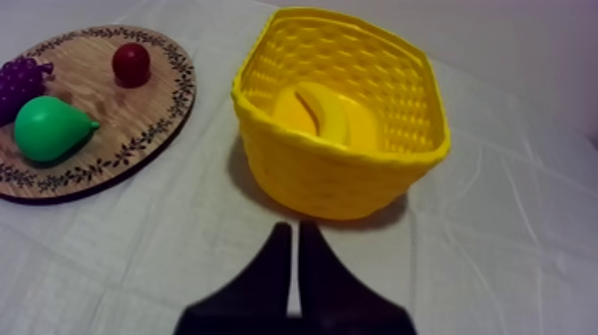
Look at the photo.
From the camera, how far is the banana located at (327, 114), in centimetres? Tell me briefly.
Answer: In camera coordinates, the banana located at (327, 114) has a depth of 39.0 centimetres.
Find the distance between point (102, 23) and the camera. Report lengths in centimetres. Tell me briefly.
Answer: The camera is separated from point (102, 23) by 43.7 centimetres.
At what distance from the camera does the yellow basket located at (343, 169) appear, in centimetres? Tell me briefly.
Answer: The yellow basket located at (343, 169) sits 23.9 centimetres from the camera.
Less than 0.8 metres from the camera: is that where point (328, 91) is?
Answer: yes
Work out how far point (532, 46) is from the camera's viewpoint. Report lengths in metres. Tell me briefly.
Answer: The z-distance from the camera to point (532, 46) is 0.536 metres.
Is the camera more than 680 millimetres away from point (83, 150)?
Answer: no
